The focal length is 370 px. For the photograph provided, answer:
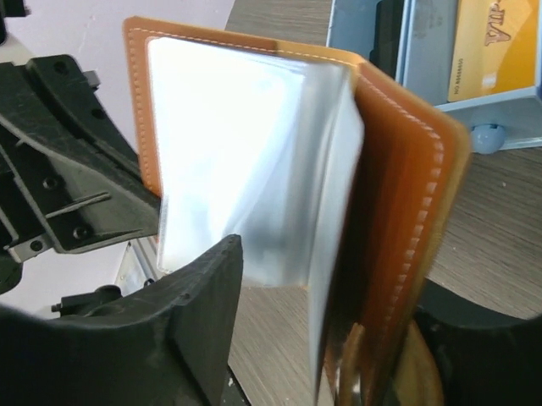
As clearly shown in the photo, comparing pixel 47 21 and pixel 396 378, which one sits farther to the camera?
pixel 47 21

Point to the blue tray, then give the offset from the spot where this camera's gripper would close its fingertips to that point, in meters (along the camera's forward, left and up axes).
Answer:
[506, 119], offset (0.033, -0.112, 0.062)

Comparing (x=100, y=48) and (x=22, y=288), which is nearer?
(x=100, y=48)

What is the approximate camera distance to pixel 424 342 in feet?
0.228

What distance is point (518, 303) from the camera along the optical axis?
20.3 centimetres

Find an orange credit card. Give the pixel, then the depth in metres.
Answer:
[489,43], 0.220 metres

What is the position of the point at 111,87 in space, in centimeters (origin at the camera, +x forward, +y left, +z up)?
(62.8, 26.0, 19.0)

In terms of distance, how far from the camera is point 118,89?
63.4cm

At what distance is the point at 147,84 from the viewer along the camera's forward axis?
0.141 meters

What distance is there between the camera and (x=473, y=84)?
224 mm

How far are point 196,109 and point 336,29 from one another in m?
0.192

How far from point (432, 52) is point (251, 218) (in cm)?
17.4

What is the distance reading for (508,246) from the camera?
21.3 centimetres

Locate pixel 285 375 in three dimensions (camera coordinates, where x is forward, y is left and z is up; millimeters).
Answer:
(349, -15, -165)

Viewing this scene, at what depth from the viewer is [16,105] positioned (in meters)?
0.190

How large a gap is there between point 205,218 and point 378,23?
242 mm

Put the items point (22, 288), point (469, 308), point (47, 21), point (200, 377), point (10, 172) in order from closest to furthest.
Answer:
point (469, 308) → point (200, 377) → point (10, 172) → point (47, 21) → point (22, 288)

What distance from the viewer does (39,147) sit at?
0.601 ft

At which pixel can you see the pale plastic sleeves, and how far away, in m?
(243,160), 0.135 m

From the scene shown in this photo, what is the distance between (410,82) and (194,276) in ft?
0.586
